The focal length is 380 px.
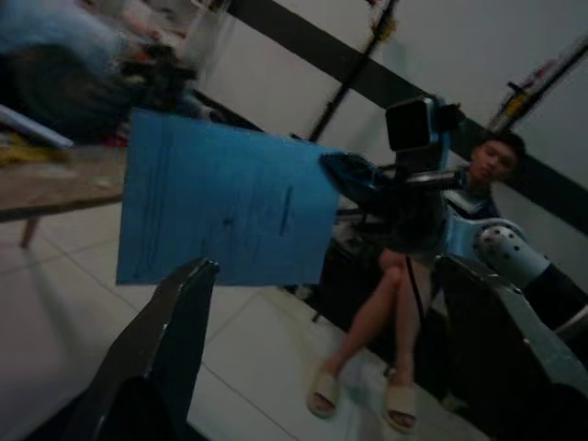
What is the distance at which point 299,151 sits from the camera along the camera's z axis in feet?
0.87

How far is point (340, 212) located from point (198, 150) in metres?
0.12

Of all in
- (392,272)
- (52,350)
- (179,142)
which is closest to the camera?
(179,142)

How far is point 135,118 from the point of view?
0.22 meters

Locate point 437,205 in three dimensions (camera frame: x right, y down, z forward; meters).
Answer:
(0.109, -0.011, 0.297)

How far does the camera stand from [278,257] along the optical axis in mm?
276

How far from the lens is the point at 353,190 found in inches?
10.86

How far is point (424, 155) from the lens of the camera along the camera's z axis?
0.30m

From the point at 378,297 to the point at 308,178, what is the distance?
1.12m

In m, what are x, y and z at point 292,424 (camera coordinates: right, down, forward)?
(-0.026, 0.644, 1.167)

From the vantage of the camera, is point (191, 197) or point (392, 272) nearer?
point (191, 197)

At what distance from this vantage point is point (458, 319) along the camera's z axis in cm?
9.9

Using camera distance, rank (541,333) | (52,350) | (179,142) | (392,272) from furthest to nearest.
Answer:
1. (392,272)
2. (52,350)
3. (179,142)
4. (541,333)

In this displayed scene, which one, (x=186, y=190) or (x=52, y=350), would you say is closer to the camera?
(x=186, y=190)

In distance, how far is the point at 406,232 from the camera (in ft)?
0.95

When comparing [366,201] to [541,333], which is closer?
[541,333]

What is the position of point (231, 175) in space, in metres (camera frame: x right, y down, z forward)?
(-0.046, -0.028, 0.248)

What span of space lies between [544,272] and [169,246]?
0.951 feet

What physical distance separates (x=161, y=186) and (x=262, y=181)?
0.07 meters

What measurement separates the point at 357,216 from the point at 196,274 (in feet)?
0.69

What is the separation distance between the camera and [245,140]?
0.811 ft

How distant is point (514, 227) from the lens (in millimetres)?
320

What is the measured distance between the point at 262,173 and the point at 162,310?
18.6 centimetres
